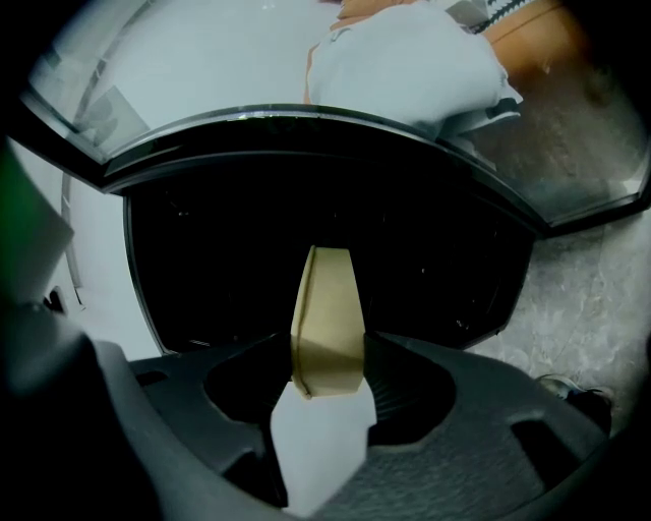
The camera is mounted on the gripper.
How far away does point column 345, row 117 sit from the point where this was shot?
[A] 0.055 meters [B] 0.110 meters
B
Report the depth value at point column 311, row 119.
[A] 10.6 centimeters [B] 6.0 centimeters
A
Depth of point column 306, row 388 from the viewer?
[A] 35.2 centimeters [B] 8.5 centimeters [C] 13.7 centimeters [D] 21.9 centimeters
B
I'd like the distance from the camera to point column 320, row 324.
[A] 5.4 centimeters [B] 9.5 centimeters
B
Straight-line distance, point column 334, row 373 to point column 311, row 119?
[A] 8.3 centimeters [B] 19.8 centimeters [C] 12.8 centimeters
B
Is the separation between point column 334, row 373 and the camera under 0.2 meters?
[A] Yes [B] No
A
